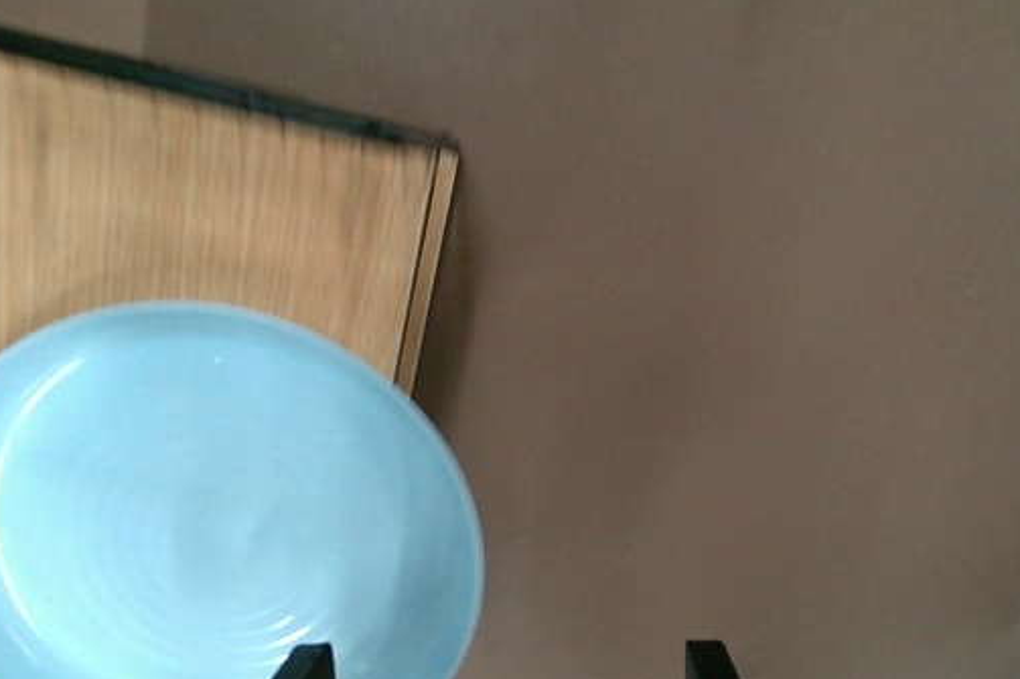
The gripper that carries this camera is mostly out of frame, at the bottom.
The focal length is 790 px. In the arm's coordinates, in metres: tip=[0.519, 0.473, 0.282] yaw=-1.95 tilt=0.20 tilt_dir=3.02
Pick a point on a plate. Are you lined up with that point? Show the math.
Plate: at (171, 493)
Where the gripper would land: (509, 338)
Offset right in the picture: about -0.113 m
Offset up in the picture: about -0.006 m
Picture right, in the arm's axes = (cos(yaw), sin(yaw)) = (cos(-1.95), sin(-1.95)) = (-0.370, -0.929)
Picture up, in the arm's axes = (-sin(yaw), cos(yaw)) = (0.929, -0.370)
Move = offset right * picture right + offset up * picture up = -0.113 * (-0.370, -0.929) + (-0.006) * (0.929, -0.370) = (0.036, 0.107) m
New position = tip + move = (0.519, 0.473) + (0.036, 0.107) = (0.555, 0.580) m
Distance to move = sqrt(0.036^2 + 0.107^2) = 0.113 m
Lined up (within 0.02 m)? 0.113 >= 0.02, so no
